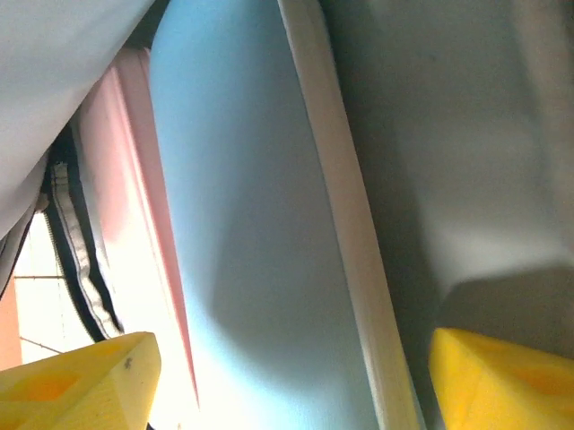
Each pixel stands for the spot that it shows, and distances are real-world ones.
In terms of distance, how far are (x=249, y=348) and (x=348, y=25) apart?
100mm

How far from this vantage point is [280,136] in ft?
0.306

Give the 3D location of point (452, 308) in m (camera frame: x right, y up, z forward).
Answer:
(0.044, -0.024, 0.092)

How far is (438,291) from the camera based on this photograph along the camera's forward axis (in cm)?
9.5

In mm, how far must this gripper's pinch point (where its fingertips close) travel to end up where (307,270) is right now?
22

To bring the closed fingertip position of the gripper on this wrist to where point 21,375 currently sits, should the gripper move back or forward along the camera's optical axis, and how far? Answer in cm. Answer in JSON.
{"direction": "back", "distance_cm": 2.5}

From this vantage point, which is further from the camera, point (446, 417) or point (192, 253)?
point (192, 253)

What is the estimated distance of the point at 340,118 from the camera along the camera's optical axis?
0.092 metres

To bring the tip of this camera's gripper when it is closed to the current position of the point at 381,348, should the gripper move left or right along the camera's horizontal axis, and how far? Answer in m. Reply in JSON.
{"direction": "right", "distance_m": 0.020}

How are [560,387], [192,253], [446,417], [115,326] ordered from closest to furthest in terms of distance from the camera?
1. [560,387]
2. [446,417]
3. [192,253]
4. [115,326]

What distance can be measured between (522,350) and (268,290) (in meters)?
0.060

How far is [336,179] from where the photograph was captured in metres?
0.088

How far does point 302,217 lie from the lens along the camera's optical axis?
3.55 inches

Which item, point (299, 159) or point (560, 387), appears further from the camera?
point (299, 159)

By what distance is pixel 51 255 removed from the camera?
1.519 feet

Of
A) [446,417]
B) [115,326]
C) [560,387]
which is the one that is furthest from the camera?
[115,326]

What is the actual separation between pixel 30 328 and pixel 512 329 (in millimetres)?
658

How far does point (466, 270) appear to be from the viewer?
89mm

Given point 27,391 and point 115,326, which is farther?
point 115,326

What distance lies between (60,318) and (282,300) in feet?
1.564

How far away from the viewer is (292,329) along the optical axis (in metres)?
0.093

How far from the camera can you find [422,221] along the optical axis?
0.095 metres

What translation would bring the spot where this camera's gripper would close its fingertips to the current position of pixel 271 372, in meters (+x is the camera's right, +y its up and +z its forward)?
(-0.006, -0.008, 0.004)

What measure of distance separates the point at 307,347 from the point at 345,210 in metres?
0.036

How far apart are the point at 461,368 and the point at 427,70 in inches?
2.88

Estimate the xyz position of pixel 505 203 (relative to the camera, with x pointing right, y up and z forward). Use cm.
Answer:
(5.2, 0.4, 8.3)

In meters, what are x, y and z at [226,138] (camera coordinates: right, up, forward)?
(-0.018, 0.023, 0.103)
